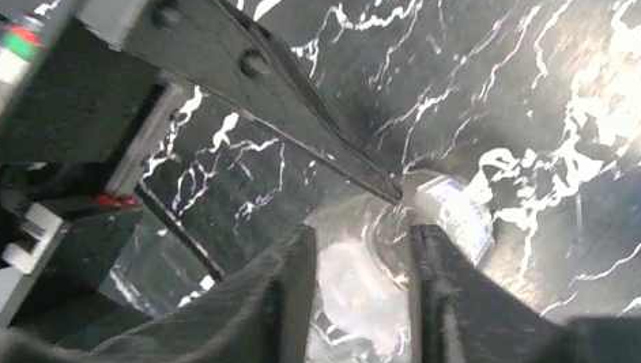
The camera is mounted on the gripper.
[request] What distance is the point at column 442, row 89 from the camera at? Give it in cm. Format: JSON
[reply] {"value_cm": 38.0}
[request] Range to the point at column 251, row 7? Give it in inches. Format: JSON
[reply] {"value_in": 16.8}
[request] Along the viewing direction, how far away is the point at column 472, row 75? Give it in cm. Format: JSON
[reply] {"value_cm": 37.1}
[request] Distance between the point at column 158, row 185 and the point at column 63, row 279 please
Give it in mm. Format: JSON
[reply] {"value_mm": 273}
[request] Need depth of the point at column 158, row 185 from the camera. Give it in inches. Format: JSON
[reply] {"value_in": 18.7}
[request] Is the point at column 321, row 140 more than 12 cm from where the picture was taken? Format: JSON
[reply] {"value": true}
